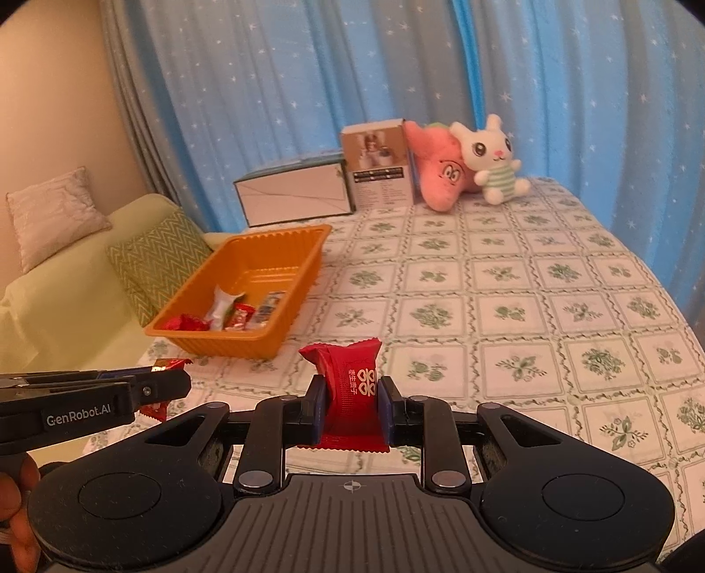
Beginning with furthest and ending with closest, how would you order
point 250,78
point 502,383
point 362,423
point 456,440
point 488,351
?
point 250,78 → point 488,351 → point 502,383 → point 362,423 → point 456,440

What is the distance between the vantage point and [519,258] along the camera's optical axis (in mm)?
456

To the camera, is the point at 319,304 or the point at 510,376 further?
the point at 319,304

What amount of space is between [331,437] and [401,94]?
940mm

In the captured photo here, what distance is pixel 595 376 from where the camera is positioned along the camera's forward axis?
268 millimetres

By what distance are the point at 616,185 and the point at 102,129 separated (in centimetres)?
213.9

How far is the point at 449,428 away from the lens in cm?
7.7

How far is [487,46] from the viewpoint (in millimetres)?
564

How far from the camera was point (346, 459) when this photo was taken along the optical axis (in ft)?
0.904

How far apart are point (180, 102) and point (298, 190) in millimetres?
956

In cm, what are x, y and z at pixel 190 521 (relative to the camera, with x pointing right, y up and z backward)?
(-2.7, -3.6, -4.2)

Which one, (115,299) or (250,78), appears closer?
(250,78)

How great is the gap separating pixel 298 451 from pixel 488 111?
0.836m

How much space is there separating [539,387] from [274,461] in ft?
0.995

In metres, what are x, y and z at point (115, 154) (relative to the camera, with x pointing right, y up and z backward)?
(-1.213, 0.774, -1.243)

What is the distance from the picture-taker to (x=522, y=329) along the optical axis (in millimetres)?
347

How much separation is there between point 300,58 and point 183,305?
0.849 metres

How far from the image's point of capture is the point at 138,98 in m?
1.086

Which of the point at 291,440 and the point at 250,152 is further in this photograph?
the point at 250,152

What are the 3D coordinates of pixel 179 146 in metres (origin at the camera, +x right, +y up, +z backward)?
(-0.796, 0.735, -1.255)

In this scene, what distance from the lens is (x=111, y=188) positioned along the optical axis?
1.264 metres

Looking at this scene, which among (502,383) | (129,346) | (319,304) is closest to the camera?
(502,383)

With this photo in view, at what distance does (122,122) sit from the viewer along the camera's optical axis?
1219mm
